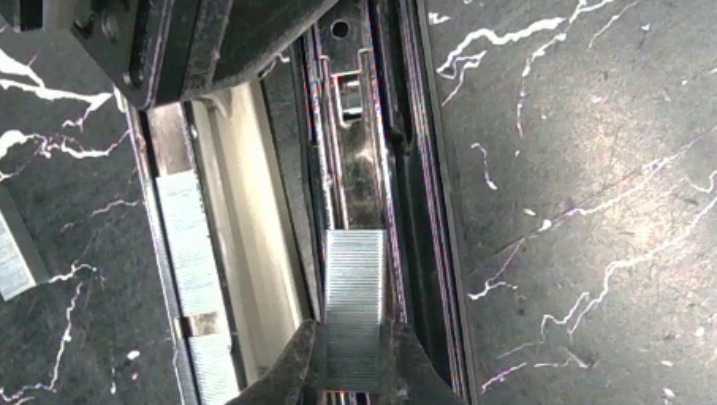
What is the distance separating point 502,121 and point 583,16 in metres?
0.032

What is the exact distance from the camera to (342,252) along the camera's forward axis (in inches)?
5.79

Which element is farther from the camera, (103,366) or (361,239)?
(103,366)

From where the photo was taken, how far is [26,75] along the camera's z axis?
0.694 ft

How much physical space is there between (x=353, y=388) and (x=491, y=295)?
55 millimetres

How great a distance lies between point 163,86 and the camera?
9.9 centimetres

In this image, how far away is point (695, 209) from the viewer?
16.9 centimetres

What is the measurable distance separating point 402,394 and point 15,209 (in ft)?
0.532

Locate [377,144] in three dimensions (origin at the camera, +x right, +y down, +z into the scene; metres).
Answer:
(0.005, -0.014, 0.170)

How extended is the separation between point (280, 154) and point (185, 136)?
0.103 ft

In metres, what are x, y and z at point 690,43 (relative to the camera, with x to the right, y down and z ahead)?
(0.082, -0.039, 0.168)

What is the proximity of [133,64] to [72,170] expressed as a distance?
0.122 meters

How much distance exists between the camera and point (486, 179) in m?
0.181

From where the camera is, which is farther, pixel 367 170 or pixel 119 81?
pixel 367 170

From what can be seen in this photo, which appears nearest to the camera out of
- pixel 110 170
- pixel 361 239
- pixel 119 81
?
pixel 119 81

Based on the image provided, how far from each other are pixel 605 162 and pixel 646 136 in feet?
0.038

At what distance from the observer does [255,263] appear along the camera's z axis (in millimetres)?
188

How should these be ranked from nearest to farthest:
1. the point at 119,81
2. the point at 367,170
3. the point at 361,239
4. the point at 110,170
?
the point at 119,81, the point at 361,239, the point at 367,170, the point at 110,170

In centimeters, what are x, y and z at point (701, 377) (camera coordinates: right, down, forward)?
(8.9, 4.5, 17.0)

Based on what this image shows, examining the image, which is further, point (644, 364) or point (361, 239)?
point (644, 364)

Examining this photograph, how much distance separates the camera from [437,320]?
0.175 metres

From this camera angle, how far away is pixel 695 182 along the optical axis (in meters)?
0.169

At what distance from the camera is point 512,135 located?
7.04 inches
